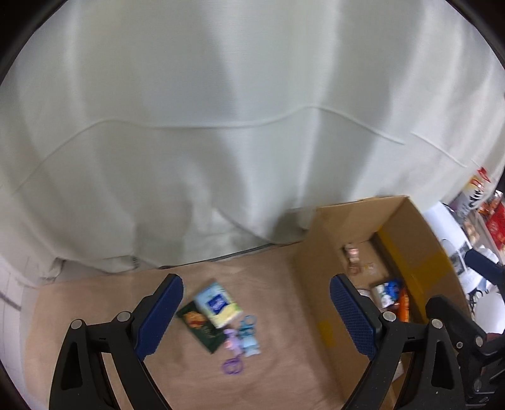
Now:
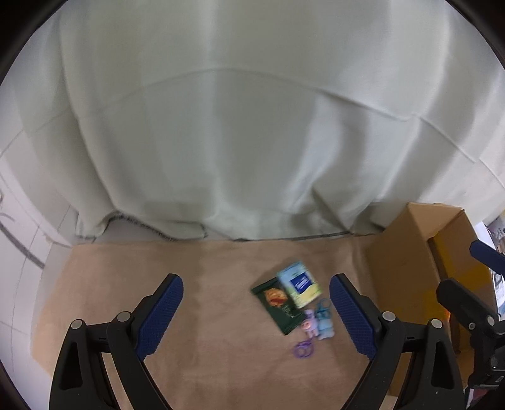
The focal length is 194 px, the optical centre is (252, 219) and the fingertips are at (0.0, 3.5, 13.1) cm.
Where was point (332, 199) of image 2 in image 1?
[238, 216]
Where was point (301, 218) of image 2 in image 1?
[217, 238]
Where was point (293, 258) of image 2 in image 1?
[213, 279]
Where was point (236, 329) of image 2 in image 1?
[167, 350]
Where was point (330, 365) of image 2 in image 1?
[262, 380]
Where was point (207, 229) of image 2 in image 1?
[138, 260]
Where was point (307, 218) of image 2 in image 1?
[224, 237]
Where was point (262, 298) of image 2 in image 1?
[184, 321]
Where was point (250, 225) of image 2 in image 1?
[170, 252]
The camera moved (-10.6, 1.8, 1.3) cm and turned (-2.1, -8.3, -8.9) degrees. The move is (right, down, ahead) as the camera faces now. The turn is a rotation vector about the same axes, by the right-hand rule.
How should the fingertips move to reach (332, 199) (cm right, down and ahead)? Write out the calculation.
Match in image 1: (238, 216)
Lens distortion: too large to triangulate
Estimated depth ~ 31.2 cm
Right of the camera ~ 13.7 cm
Down from the camera ~ -3.3 cm
Offset = (right, down, depth) - fingertips = (13.7, -3.3, 31.2) - (0.0, 3.5, 13.1) = (13.7, -6.8, 18.1) cm
Would the fingertips close on that exact spot? no
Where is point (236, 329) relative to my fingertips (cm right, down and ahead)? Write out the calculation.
Match in image 1: (167, 350)
Lens distortion: too large to triangulate
Estimated depth ~ 24.6 cm
Right of the camera ~ -2.4 cm
Down from the camera ~ 15.8 cm
Offset = (right, down, depth) - fingertips = (-2.4, 15.8, 24.6) - (0.0, 3.5, 13.1) = (-2.4, 12.3, 11.5) cm
Would the fingertips close on that exact spot? no
